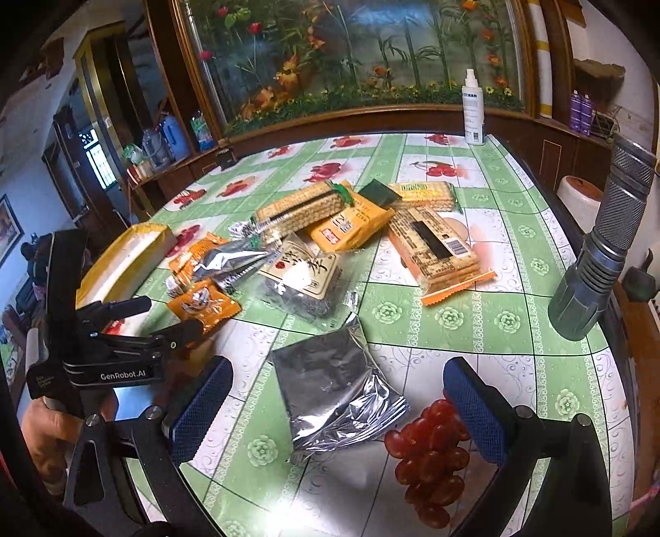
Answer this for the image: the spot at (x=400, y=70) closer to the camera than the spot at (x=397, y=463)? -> no
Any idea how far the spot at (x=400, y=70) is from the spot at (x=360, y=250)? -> Best guess: 121.6 centimeters.
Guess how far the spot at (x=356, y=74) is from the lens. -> 94.3 centimeters from the camera.
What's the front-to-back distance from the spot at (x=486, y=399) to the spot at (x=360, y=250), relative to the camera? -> 18.0 centimeters, approximately.
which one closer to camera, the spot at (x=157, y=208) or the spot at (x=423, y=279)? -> Should be the spot at (x=423, y=279).
